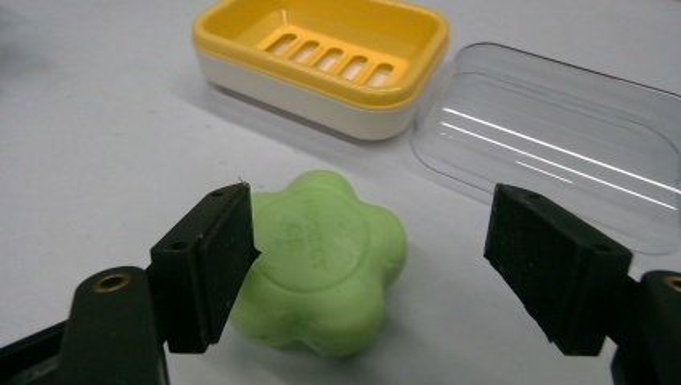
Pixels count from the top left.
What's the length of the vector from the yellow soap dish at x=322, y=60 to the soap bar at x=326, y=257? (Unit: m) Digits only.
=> 0.156
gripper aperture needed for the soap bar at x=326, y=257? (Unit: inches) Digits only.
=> 1.8
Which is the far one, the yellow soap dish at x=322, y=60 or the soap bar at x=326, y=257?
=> yellow soap dish
